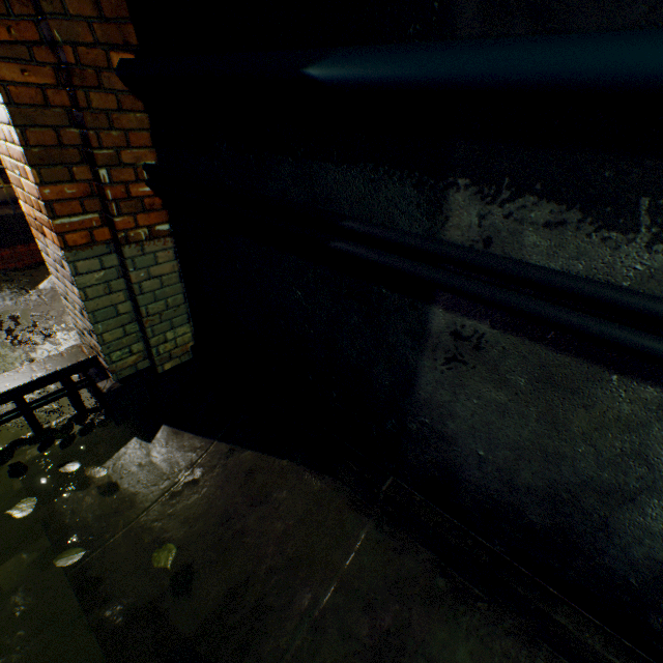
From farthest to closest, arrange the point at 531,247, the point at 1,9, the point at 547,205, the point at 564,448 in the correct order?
the point at 1,9 > the point at 564,448 > the point at 531,247 > the point at 547,205

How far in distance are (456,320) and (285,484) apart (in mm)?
1622

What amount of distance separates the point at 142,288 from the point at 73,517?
5.29ft

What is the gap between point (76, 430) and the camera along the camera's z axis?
278 cm

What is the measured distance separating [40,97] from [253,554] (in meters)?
2.82

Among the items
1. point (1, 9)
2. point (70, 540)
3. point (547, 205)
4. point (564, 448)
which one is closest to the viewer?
point (547, 205)

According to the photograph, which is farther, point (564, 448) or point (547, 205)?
point (564, 448)

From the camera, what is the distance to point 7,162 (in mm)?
2107

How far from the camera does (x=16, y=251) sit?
7711 millimetres

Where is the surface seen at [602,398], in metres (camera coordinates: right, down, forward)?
(0.89, 0.22, 1.09)

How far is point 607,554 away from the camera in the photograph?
4.26 ft

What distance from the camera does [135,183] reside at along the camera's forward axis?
211 cm

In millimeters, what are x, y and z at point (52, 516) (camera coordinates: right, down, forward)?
(-1878, 1244, 2230)

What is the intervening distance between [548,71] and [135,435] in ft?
10.6

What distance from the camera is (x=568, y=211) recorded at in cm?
94

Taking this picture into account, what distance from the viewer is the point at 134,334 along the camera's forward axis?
104 inches

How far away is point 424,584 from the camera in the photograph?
5.76 feet

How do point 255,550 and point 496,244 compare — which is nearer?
point 496,244

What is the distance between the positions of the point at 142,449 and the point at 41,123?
2.22 metres

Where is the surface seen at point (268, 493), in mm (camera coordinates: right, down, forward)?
(-421, 1088, 2225)

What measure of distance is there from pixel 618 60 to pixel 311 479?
89.5 inches

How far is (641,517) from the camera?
1.16 meters

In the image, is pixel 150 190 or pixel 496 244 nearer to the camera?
pixel 496 244
